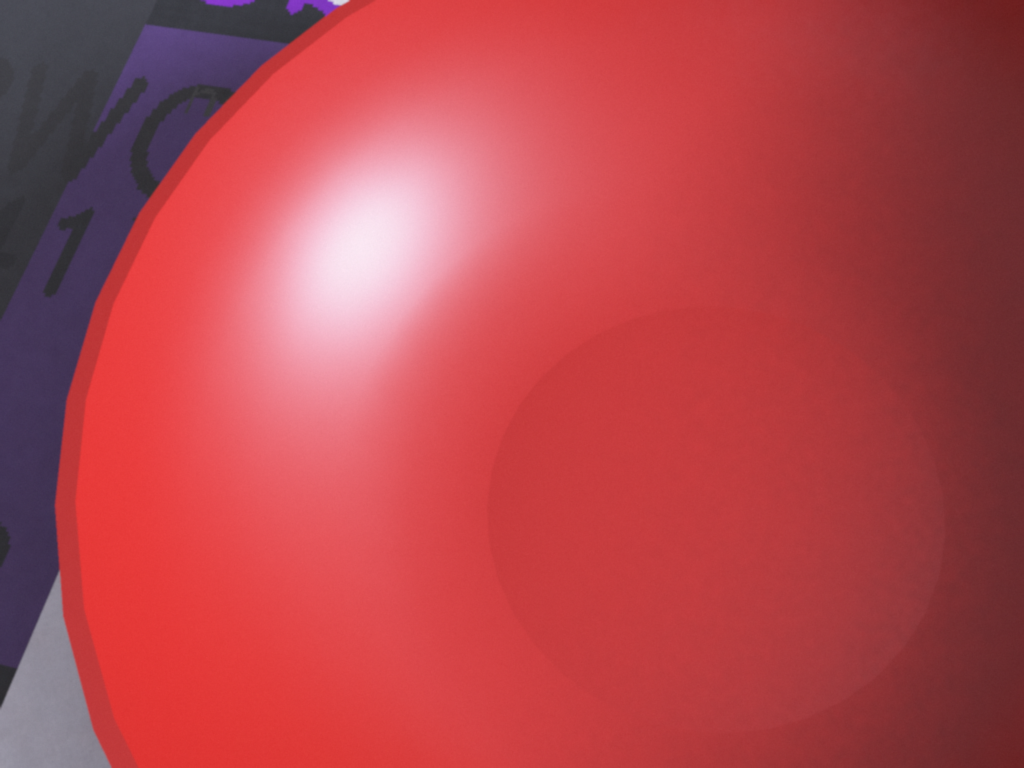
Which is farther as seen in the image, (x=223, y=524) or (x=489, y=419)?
(x=489, y=419)

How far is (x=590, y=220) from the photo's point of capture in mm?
239

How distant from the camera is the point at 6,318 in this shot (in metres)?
0.255

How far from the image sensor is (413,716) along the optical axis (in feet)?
0.654

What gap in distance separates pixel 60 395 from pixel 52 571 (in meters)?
0.037

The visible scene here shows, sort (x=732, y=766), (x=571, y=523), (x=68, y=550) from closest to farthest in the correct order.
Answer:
(x=68, y=550)
(x=732, y=766)
(x=571, y=523)

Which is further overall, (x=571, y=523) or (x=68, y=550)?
(x=571, y=523)

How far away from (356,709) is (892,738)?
8.4 cm

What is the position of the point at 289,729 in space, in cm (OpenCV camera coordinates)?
(-3.3, 5.2, 18.8)

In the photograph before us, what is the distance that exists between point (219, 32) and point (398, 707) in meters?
0.164

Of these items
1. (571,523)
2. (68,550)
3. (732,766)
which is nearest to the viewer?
(68,550)

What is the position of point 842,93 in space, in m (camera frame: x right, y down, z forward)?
(0.061, -0.053, 0.229)

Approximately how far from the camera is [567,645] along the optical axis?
20.9 centimetres

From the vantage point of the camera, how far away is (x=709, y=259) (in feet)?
0.778

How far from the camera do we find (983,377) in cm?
22.0

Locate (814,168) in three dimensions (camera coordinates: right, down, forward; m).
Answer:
(0.057, -0.040, 0.234)

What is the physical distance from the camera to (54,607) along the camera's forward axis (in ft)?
0.742

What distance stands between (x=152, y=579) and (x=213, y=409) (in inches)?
1.30

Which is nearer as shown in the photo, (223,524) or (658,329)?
(223,524)

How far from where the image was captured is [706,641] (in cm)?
20.6

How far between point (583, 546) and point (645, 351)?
0.130 feet

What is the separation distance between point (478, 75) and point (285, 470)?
8.1cm

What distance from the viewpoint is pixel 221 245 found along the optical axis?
21.1 cm
